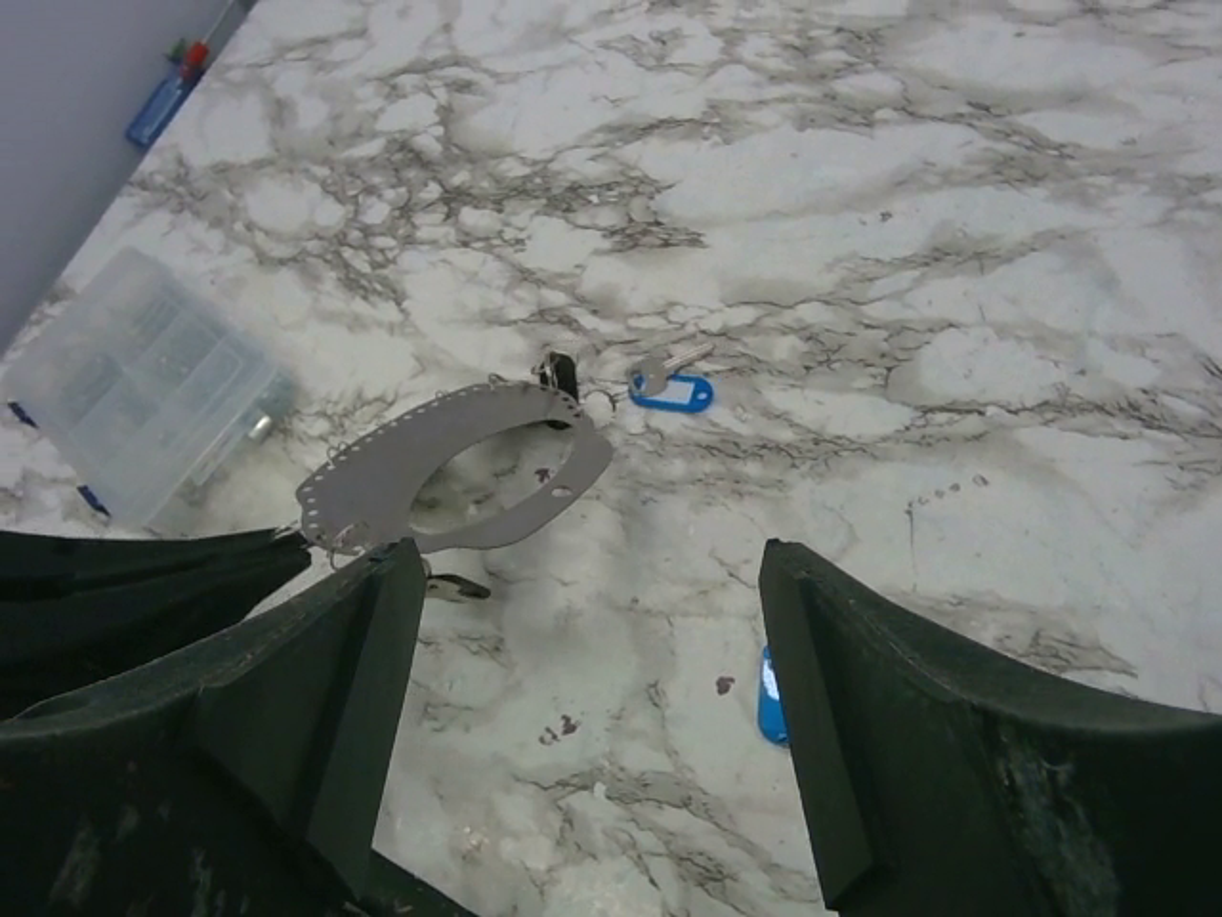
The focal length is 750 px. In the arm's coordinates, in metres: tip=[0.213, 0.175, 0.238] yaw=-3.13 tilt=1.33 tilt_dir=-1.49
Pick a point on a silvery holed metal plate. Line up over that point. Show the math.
Silvery holed metal plate: pixel (358, 497)
Spot straight below the gripper: (744, 711)
Offset right in the picture: about -0.150 m
Offset up in the picture: about 0.086 m
Picture right, in the arm's axes = (cos(yaw), sin(yaw)) = (cos(-3.13), sin(-3.13)) = (-1.000, -0.012)
Picture up, in the arm's axes = (-sin(yaw), cos(yaw)) = (0.012, -1.000)
Move = offset right * picture right + offset up * picture up = -0.150 * (-1.000, -0.012) + 0.086 * (0.012, -1.000) = (0.151, -0.084) m
New position = tip + move = (0.213, 0.175) + (0.151, -0.084) = (0.364, 0.091) m
Distance to move = sqrt(0.151^2 + (-0.084)^2) = 0.173 m
Lined up to begin with (within 0.02 m)? 0.173 >= 0.02, so no
